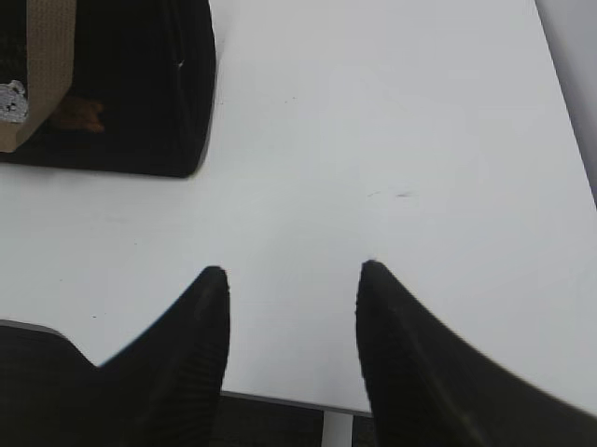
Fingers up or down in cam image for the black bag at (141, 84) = Up
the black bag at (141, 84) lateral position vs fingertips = 3.9 inches left
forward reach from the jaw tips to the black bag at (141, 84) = 8.5 inches
